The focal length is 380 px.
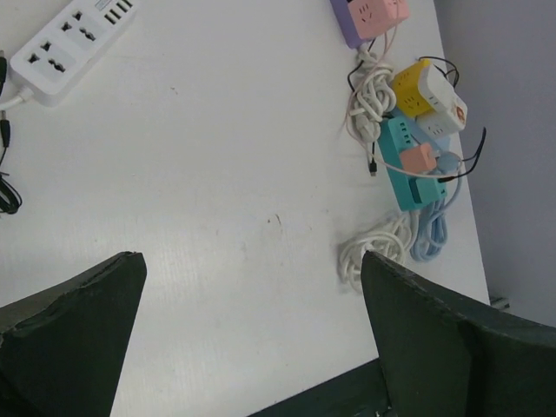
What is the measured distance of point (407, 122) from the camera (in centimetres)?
65.5

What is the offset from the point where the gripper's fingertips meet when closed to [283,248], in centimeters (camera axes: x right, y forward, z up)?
(1.8, 36.4, -3.4)

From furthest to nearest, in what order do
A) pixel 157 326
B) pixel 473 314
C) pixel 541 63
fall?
1. pixel 541 63
2. pixel 157 326
3. pixel 473 314

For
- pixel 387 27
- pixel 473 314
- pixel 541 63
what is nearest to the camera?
pixel 473 314

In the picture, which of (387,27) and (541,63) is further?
(541,63)

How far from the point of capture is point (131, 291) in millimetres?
132

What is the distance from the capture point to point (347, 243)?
22.83 inches

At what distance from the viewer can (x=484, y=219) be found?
85.4 cm

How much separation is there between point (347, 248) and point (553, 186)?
1.550ft

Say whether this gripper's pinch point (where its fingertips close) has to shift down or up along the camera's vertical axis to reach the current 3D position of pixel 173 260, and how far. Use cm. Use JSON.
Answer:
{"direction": "down", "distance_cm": 3.9}

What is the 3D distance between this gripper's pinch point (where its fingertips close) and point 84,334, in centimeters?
6.8

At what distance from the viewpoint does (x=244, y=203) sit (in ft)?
1.599

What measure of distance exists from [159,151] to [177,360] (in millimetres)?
237

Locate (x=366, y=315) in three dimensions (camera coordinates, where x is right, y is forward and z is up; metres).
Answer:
(0.133, 0.581, -0.164)

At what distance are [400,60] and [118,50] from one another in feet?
1.693

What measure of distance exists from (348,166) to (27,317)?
0.560 m

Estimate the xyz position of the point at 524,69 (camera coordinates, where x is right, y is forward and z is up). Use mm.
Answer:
(480, 763, 272)

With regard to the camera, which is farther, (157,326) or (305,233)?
(305,233)

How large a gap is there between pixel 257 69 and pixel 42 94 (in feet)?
0.923

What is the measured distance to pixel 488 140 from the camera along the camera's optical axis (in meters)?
0.830

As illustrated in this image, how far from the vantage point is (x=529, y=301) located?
802 mm

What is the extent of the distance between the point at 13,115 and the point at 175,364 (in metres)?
0.306

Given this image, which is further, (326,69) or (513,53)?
(513,53)

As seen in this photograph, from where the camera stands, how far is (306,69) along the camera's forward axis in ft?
1.907

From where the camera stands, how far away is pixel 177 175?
44.1cm

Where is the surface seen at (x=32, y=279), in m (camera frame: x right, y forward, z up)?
(-0.235, 0.344, -0.068)

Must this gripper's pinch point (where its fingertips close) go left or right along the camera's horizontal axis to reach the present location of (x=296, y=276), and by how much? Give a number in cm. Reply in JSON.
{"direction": "right", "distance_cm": 3.5}
